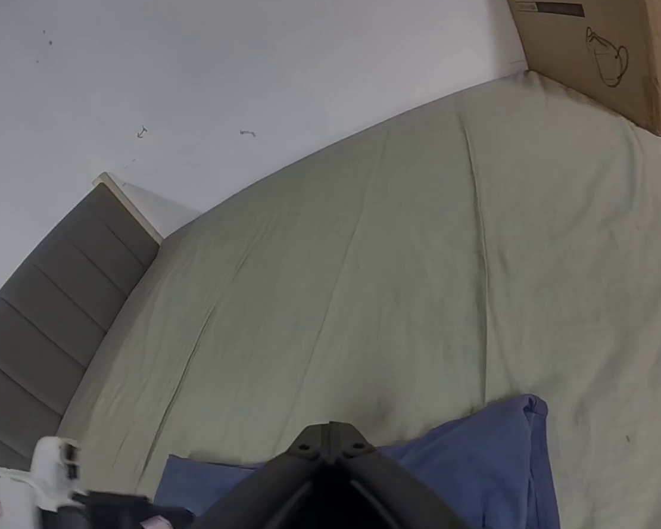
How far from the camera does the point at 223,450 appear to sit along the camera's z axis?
37.2 cm

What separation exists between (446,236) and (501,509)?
0.360 metres

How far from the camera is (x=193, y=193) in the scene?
120.4 cm

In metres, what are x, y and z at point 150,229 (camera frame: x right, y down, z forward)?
(-0.740, -0.156, 1.270)

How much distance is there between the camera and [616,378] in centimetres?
21.9

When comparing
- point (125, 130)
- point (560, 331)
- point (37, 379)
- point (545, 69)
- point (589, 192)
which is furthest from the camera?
point (125, 130)

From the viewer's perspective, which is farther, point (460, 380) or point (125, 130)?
point (125, 130)

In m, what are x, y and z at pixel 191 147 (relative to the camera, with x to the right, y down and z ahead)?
(-0.487, -0.419, 1.089)

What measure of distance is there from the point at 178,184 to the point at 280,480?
1.291 m

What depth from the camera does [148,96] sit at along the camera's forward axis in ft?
3.153

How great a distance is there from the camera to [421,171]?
639 millimetres

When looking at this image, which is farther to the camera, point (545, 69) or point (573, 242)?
point (545, 69)

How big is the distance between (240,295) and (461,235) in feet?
1.339

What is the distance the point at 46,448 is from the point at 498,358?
0.421 meters

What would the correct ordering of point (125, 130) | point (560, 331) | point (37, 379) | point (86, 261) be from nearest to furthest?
point (560, 331) → point (37, 379) → point (86, 261) → point (125, 130)

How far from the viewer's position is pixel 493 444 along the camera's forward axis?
8.56 inches

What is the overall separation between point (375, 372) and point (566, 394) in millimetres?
202

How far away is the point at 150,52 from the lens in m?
0.866

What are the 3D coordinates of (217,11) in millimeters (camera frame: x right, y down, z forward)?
(-330, -768, 800)

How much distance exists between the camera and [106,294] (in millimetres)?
968

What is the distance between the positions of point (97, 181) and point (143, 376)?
3.114 feet

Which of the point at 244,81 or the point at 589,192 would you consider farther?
the point at 244,81

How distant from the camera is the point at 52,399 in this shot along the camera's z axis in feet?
2.195
